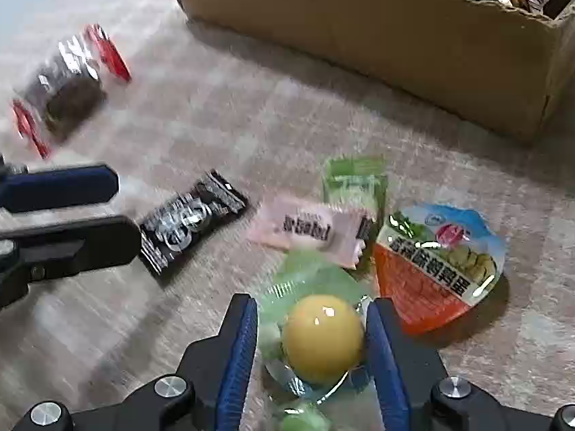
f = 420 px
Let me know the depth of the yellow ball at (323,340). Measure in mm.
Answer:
111 mm.
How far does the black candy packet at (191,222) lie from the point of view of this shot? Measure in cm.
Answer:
16.4 cm, roughly.
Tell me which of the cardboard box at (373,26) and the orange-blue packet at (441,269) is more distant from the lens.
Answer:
The cardboard box, by depth.
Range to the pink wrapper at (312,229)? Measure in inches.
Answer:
6.2 in.
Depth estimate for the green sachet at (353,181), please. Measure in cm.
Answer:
I'd estimate 16.4 cm.
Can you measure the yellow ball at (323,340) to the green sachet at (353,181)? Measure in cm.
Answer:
Straight line: 7.2 cm.
